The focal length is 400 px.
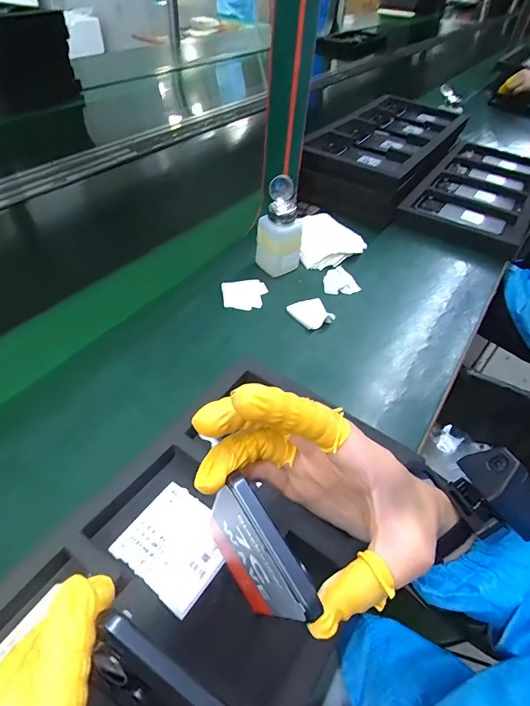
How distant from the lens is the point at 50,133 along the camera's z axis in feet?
3.70

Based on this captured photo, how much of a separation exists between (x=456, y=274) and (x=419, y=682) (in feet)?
1.80

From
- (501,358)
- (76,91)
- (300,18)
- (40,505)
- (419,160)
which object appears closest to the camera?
(40,505)

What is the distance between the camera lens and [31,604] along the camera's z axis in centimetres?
29.5

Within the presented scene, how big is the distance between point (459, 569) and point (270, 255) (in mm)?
439

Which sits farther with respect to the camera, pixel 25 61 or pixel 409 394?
pixel 25 61

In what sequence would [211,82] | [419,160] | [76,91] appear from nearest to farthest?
1. [419,160]
2. [76,91]
3. [211,82]

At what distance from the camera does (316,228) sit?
686 mm

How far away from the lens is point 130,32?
1817 millimetres

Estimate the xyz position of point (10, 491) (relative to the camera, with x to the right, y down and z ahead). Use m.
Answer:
(-0.239, 0.130, 0.380)

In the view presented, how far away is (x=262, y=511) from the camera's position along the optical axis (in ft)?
0.64

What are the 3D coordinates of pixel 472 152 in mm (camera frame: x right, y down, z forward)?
(504, -487, 981)

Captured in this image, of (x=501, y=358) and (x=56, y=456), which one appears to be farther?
(x=501, y=358)

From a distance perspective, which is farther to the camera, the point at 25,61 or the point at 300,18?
the point at 25,61

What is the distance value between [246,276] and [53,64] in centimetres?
93.2

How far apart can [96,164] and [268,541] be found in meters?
0.89

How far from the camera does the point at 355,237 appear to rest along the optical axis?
0.66 meters

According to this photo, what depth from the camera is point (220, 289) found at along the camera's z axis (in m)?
0.58

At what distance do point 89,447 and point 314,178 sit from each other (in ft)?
1.91

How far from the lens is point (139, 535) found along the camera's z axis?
340mm

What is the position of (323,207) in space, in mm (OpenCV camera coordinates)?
(110, -273, 757)

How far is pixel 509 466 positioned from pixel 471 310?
0.40 m

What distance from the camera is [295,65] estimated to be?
1.679ft
